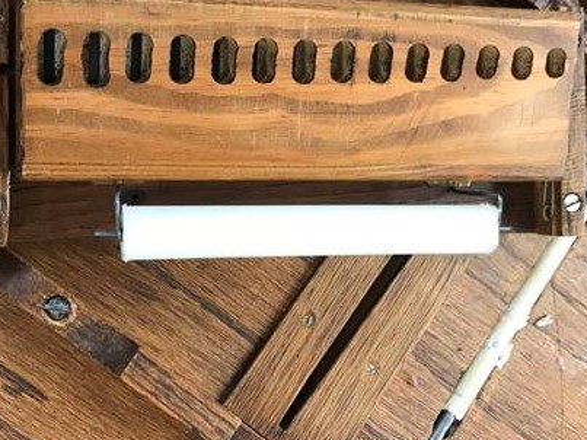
The wooden block @ [284, 107] and the thin metal rod @ [500, 338] are 170 millimeters apart.
The distance between the lens and the thin metal rod @ [500, 338] is 684 millimeters.
As far as I can tell, the white cylindrical roller @ [306, 229] is 604 millimeters from the camera.
In real life, the white cylindrical roller @ [306, 229] is about 138 millimeters long.
The actual length of the wooden block @ [284, 107] is close to 190 millimeters.
The wooden block @ [284, 107] appears at a camera distance of 574 millimeters.
